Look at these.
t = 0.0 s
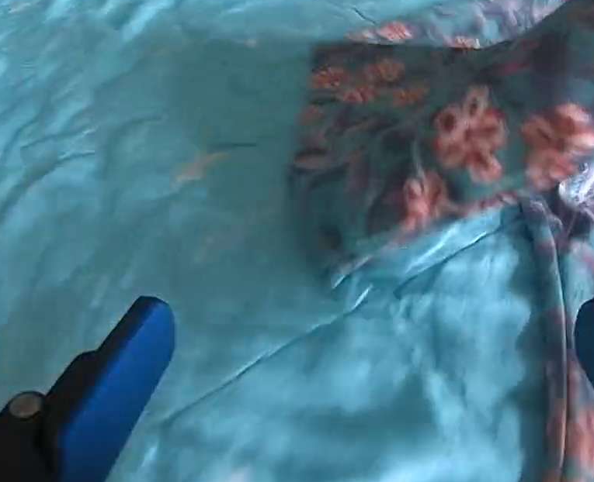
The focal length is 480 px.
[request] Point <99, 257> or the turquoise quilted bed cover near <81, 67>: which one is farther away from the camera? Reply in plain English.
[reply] The turquoise quilted bed cover near <81, 67> is deeper.
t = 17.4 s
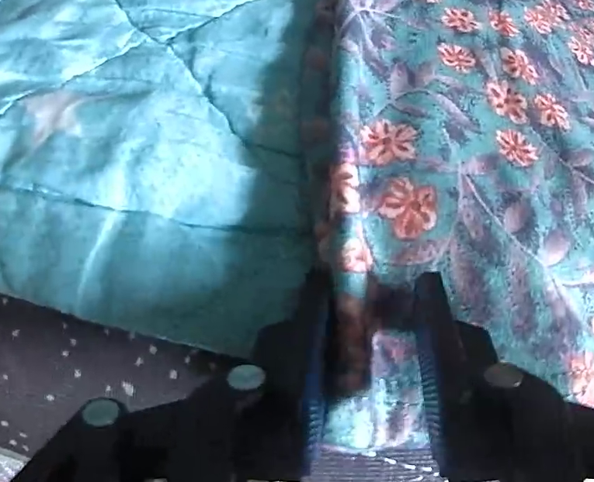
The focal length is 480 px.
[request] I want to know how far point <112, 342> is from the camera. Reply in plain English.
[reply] The depth is 4.6 in.
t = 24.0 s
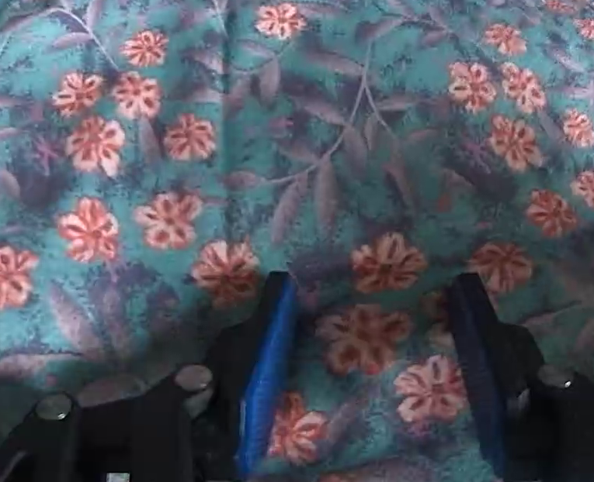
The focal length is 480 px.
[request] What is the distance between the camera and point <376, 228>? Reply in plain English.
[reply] The depth is 5.2 in.
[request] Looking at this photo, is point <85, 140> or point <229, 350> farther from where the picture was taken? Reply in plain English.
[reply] I think point <85, 140>.
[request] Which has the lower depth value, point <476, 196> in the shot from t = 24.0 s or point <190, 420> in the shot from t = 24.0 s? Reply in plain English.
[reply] Point <190, 420> in the shot from t = 24.0 s is closest.
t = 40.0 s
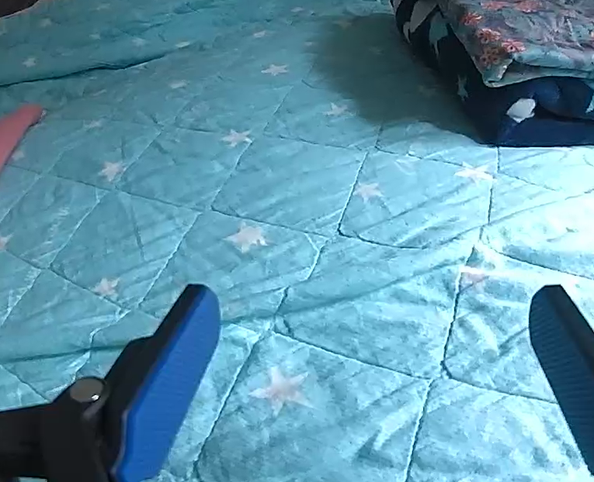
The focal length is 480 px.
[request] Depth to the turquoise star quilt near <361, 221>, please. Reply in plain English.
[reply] The turquoise star quilt near <361, 221> sits about 12.5 in away.
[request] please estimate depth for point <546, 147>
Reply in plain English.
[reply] I'd estimate 14.6 in.
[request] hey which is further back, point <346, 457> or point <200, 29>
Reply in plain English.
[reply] It's point <200, 29>.
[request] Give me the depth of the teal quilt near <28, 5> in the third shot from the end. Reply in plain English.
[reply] 6.5 in.
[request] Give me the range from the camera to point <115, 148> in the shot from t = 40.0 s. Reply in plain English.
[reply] I'd estimate 16.8 in.
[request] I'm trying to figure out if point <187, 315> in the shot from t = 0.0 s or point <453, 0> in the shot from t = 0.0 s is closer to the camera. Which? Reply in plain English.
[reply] Point <187, 315> in the shot from t = 0.0 s, I think.
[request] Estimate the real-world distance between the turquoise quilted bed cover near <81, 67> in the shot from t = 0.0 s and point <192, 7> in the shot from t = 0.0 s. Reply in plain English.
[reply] The distance is about 4.3 in.
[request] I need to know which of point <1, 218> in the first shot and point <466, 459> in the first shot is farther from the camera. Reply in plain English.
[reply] Point <1, 218> in the first shot is farther.
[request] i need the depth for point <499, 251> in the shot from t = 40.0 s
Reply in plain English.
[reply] About 11.1 in from the camera.
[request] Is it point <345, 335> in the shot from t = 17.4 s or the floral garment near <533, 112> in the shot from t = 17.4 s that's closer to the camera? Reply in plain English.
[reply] Pretty sure it's point <345, 335> in the shot from t = 17.4 s.
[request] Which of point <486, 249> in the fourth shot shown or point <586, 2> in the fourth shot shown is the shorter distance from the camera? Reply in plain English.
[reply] Point <486, 249> in the fourth shot shown is the nearer one.
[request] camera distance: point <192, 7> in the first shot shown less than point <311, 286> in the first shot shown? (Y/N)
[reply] N
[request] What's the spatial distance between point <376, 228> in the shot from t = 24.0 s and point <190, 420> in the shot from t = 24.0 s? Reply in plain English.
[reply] ~3.0 in
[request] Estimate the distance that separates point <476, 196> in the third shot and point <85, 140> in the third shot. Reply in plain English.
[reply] About 4.7 in.
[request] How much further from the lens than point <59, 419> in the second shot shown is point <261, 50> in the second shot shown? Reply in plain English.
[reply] by 1.8 in
